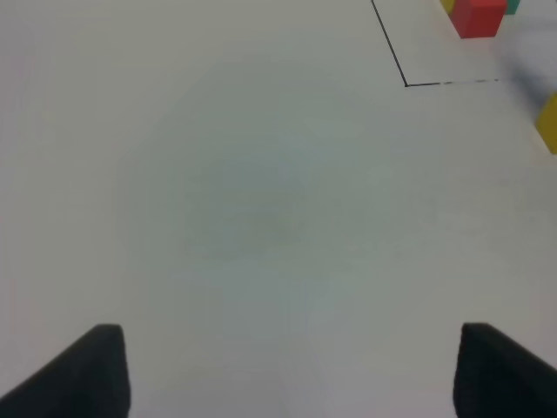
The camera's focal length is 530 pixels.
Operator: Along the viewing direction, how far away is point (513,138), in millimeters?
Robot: Approximately 494 millimeters.
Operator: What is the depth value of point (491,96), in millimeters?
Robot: It's 530 millimeters away.
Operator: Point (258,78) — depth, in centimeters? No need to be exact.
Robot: Its depth is about 54 centimeters.
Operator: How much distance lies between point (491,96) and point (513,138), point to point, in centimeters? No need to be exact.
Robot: Around 6 centimeters, point to point.
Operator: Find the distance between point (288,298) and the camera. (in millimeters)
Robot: Somewhere near 388 millimeters.
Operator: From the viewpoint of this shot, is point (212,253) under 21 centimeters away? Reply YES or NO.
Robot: NO
